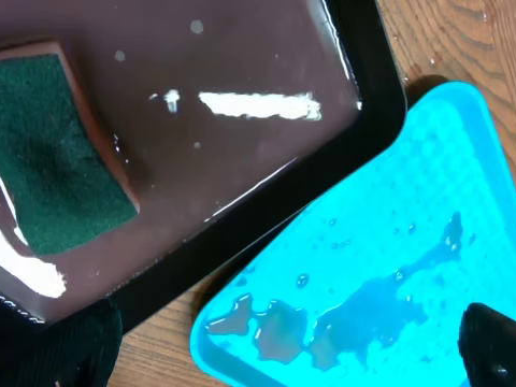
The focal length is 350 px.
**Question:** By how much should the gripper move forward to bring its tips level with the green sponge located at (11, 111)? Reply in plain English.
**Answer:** 77 mm in the pointing direction.

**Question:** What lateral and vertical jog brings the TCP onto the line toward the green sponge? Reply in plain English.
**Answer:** 118 mm left and 39 mm up should do it.

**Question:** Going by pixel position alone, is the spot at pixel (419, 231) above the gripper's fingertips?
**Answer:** Yes.

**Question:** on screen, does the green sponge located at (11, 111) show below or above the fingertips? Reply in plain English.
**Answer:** In the image, the green sponge located at (11, 111) is above the fingertips.

